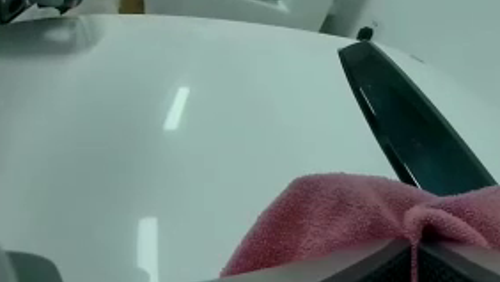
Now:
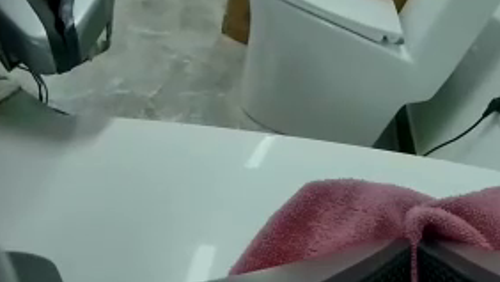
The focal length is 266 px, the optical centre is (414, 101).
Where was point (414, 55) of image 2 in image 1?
[289, 5]
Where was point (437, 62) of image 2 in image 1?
[311, 9]
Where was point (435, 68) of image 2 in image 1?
[310, 13]
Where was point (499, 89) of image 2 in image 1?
[365, 21]
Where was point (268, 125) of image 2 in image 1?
hidden
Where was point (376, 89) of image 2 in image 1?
hidden
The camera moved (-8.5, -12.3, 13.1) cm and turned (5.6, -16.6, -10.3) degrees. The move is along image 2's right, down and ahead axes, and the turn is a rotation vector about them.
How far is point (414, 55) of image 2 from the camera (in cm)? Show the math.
Same point in image 1: (289, 5)
Lens distortion: too large to triangulate
Depth by eye ≈ 63.9 cm
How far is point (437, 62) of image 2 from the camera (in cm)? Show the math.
Same point in image 1: (311, 9)
Lens distortion: too large to triangulate
Depth by eye ≈ 64.9 cm
